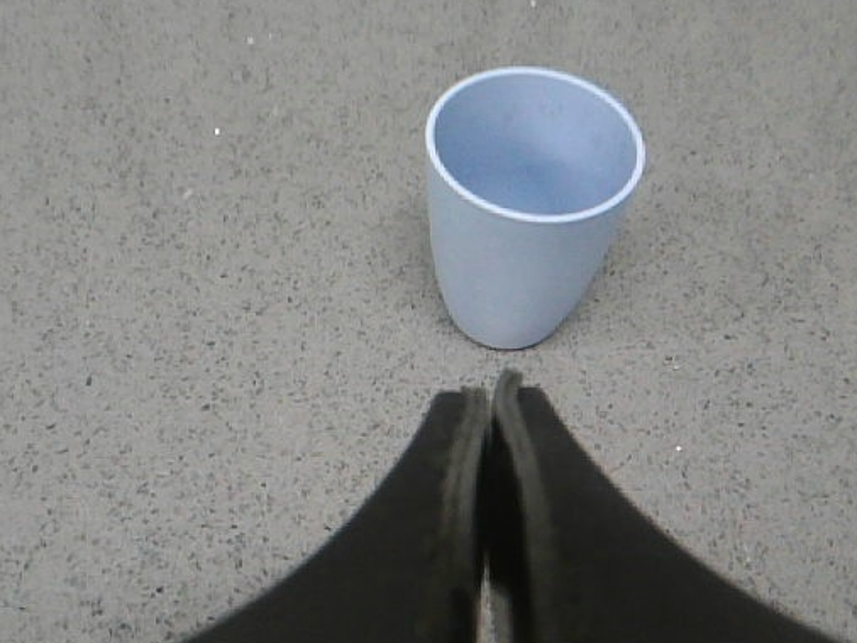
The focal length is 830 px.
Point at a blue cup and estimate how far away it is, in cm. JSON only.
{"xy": [537, 154], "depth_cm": 34.6}
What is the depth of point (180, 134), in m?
0.423
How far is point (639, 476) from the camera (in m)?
0.333
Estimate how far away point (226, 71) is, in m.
0.456
